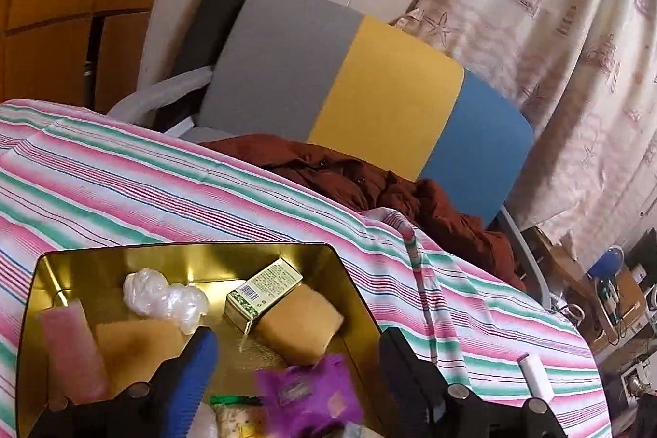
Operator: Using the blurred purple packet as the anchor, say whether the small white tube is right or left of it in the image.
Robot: Right
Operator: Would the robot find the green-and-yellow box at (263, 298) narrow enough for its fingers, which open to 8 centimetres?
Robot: Yes
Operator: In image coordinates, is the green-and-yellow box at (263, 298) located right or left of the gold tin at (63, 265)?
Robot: Right
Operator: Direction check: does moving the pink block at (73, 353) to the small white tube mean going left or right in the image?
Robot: Right
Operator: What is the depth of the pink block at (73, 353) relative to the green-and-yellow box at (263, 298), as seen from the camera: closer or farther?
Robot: Closer
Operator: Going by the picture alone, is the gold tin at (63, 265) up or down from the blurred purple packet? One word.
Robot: Up
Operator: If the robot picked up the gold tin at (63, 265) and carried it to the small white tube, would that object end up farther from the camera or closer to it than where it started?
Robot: Farther
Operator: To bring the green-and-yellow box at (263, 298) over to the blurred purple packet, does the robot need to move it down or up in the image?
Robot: Down
